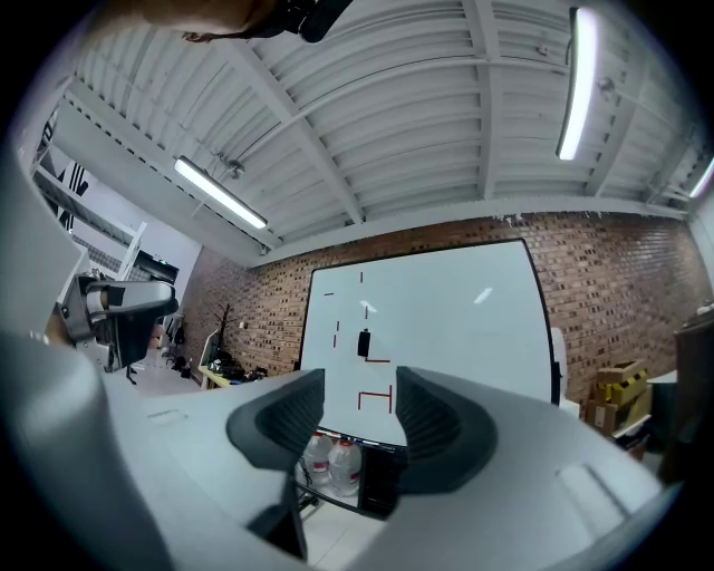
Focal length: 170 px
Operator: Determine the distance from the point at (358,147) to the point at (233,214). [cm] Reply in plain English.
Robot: Straight line: 198 cm.
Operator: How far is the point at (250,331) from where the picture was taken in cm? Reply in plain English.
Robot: Somewhere near 221 cm.
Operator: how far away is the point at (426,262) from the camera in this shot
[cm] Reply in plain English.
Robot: Its depth is about 78 cm.
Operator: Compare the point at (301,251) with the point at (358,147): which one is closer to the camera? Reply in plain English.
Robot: I'd say the point at (358,147).
